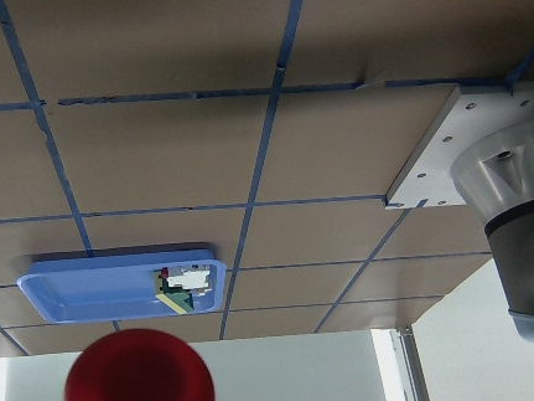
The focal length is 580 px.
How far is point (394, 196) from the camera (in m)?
0.793
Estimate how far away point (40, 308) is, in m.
1.025
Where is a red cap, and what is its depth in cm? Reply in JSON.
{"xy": [139, 386], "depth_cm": 15.8}
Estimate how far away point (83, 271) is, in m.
0.906
